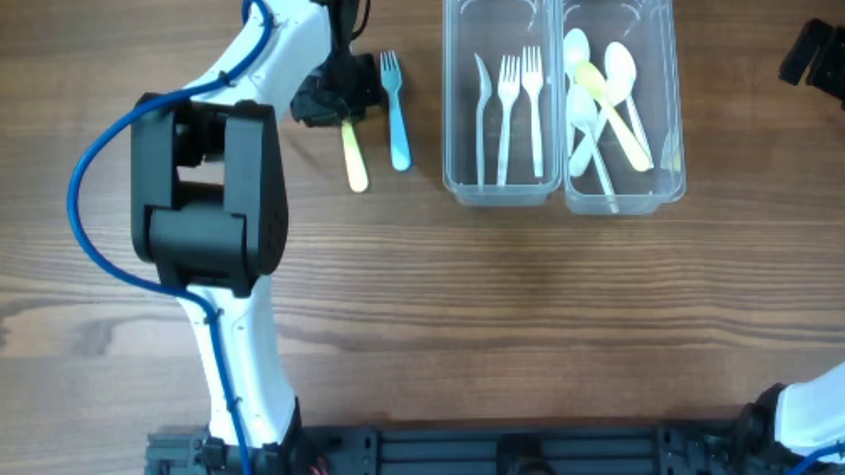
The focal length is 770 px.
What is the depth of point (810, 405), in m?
0.635
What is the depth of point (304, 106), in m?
0.853
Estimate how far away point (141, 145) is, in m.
0.517
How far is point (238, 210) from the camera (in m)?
0.522
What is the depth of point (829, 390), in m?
0.608
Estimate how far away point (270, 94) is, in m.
0.570
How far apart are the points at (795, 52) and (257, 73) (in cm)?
53.1
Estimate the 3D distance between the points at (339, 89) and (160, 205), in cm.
32.2
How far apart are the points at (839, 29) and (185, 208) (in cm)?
62.7
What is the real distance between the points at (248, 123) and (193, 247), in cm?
9.7
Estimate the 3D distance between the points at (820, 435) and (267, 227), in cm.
46.7
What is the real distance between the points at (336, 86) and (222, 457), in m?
0.376
